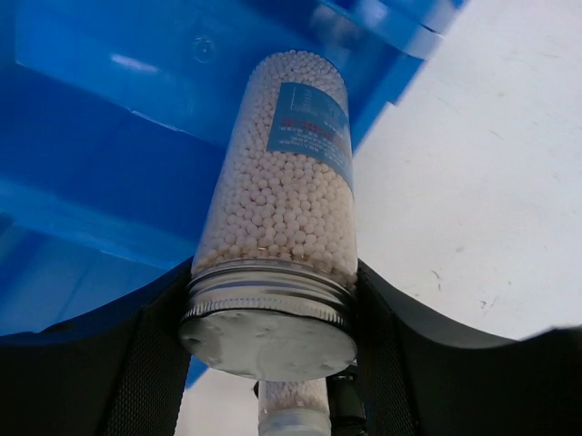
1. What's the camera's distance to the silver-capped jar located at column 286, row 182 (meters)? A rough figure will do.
~0.13 meters
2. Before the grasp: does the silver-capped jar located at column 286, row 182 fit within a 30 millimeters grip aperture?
No
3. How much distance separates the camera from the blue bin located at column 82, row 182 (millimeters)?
~188 millimeters
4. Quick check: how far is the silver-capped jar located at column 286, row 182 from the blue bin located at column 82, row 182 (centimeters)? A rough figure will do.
~13 centimeters
